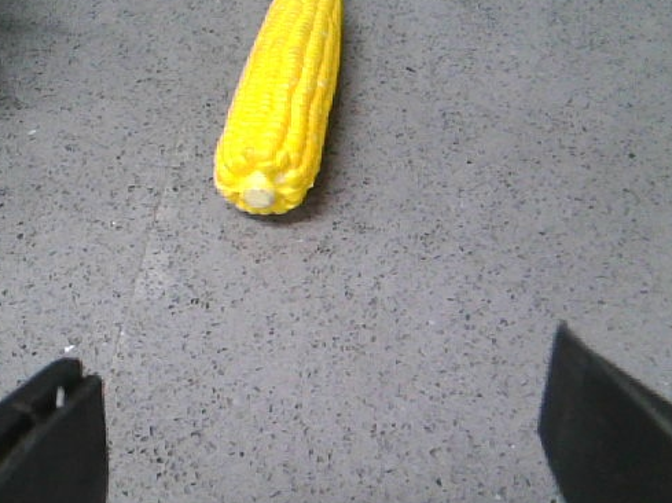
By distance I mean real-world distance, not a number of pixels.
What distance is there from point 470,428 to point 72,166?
0.232m

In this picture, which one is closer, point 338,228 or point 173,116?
point 338,228

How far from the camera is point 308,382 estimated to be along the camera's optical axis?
0.285 metres

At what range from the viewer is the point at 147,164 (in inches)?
13.67

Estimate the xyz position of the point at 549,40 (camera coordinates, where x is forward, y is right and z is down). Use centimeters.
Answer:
(40.5, 12.7, -12.6)

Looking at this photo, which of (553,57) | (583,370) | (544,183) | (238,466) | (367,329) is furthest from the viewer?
(553,57)

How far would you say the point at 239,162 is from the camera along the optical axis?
294mm

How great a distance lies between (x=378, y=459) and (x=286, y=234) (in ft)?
0.369

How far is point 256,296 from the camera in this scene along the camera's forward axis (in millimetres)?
306

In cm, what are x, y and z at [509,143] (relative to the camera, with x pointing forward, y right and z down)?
(36.0, 9.1, -5.7)

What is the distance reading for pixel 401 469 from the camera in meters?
0.267

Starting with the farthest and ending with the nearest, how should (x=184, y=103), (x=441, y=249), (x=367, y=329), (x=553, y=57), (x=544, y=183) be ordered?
(x=553, y=57), (x=184, y=103), (x=544, y=183), (x=441, y=249), (x=367, y=329)

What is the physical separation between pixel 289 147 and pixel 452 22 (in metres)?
0.176

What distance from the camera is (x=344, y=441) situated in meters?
0.272

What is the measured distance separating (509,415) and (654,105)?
204 mm

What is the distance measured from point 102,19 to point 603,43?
0.304 m

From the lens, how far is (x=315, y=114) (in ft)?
1.028

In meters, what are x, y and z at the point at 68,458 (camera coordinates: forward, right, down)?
(0.102, -0.040, 0.031)

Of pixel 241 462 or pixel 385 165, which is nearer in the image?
pixel 241 462

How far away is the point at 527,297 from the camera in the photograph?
0.309m

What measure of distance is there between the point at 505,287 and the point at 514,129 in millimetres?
99

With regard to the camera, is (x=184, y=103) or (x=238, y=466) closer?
(x=238, y=466)

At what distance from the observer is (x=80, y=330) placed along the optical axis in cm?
29.5
